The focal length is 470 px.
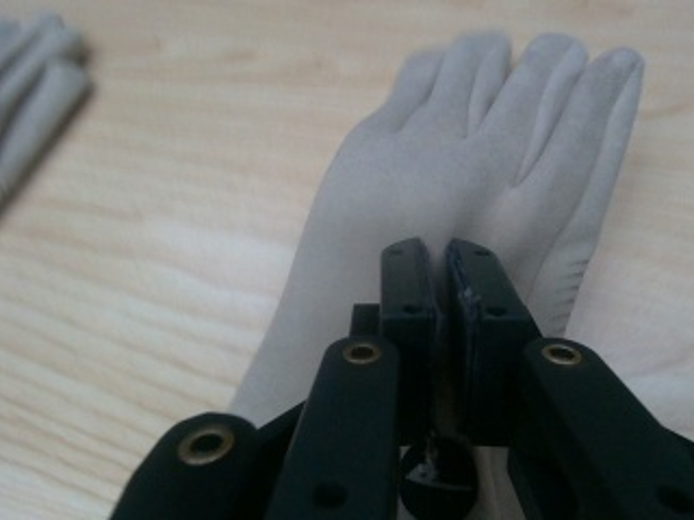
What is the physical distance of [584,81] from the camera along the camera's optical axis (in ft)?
0.517

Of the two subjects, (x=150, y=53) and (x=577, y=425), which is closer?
(x=577, y=425)

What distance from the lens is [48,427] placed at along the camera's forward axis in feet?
0.463

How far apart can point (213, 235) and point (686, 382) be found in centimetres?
15.2

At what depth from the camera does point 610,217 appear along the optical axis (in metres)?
0.149

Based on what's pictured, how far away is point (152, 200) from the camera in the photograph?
18.1 cm

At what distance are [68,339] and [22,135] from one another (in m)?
0.097

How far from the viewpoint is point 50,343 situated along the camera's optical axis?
15.5cm

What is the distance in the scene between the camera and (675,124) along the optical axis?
0.544ft

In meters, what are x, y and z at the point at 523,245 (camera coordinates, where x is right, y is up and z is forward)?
(0.050, 0.004, 0.130)

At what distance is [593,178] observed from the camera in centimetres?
13.9

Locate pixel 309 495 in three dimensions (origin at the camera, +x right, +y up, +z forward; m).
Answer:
(-0.004, -0.024, 0.049)

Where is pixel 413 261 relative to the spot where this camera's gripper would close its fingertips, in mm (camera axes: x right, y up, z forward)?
(-5, 8, -15)

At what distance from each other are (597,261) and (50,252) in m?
0.185

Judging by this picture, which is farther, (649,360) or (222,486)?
(649,360)

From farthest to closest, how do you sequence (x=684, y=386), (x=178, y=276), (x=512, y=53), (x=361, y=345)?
(x=512, y=53) > (x=178, y=276) > (x=684, y=386) > (x=361, y=345)

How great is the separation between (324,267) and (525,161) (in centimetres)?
7.4

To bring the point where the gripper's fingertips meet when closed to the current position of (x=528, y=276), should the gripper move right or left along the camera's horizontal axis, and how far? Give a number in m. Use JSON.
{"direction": "right", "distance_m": 0.032}

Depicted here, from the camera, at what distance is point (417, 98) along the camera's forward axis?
0.181m

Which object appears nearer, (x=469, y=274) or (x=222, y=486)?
(x=222, y=486)

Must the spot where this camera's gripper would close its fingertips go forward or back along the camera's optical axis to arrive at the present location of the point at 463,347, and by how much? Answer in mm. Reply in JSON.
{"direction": "back", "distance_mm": 31}

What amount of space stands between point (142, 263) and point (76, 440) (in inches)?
2.28

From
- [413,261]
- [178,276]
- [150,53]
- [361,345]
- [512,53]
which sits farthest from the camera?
[150,53]

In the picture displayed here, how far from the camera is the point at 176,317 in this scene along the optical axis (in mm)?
153

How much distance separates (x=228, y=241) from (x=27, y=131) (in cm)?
10.5

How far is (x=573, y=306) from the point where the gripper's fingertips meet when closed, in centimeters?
4.7

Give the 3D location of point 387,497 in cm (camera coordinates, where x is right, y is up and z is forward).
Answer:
(0.4, -2.4, 4.8)
